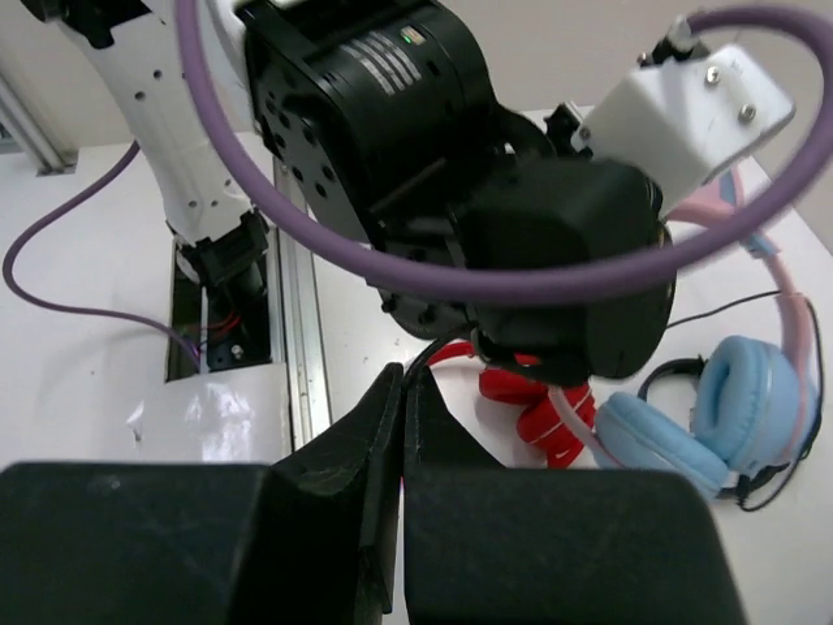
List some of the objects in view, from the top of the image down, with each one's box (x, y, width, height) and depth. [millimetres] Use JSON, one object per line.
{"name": "blue and pink headphones", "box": [551, 197, 268, 302], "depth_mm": 303}
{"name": "red headphones", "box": [430, 341, 166, 128], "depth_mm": 475}

